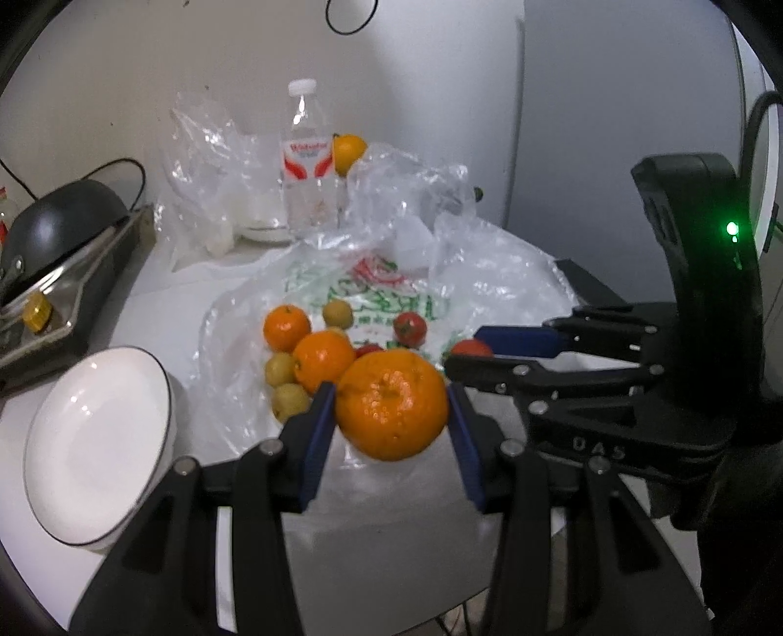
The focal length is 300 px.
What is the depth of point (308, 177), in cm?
29.1
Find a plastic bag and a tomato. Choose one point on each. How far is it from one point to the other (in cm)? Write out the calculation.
Plastic bag: pixel (221, 188), depth: about 27.9 cm
Tomato: pixel (409, 325), depth: about 23.4 cm
Offset in the image plane: about 25.5 cm
Depth offset = 27.9 - 23.4 = 4.5 cm
Distance = sqrt(offset in the image plane^2 + depth offset^2) = sqrt(25.5^2 + 4.5^2) = 25.9 cm
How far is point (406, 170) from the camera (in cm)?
29.0
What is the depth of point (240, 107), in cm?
44.5
